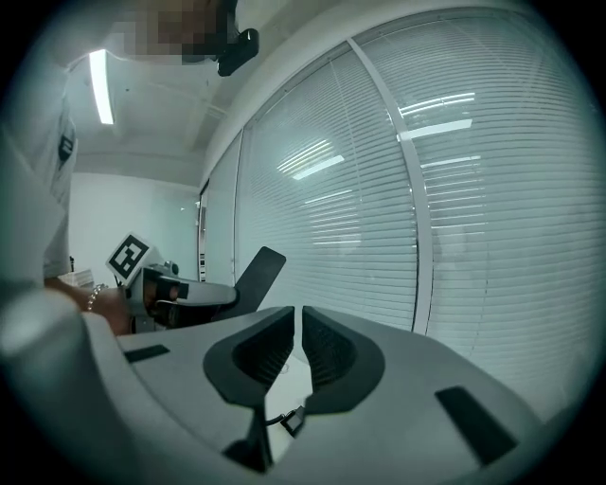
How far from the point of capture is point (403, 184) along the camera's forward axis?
0.34m

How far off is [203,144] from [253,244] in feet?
10.00

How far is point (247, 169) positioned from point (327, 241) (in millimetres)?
826

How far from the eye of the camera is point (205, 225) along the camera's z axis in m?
1.66

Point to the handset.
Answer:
(258, 274)

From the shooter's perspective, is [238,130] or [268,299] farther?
[238,130]

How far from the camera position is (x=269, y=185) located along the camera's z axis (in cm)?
74.2

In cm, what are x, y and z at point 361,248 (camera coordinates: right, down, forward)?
(18.1, 2.7, 42.9)

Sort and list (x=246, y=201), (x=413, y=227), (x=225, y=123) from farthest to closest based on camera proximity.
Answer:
(x=225, y=123)
(x=246, y=201)
(x=413, y=227)

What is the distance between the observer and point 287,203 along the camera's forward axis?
64.7cm

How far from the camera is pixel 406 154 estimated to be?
0.30 m

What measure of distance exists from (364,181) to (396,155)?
127 mm

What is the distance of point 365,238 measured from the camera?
1.382ft

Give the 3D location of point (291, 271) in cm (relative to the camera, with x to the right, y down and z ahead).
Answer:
(-5.4, 13.9, 62.4)

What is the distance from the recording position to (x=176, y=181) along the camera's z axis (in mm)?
2068

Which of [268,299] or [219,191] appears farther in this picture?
[219,191]

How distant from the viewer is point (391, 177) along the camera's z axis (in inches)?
14.30

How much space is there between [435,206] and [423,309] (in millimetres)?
259
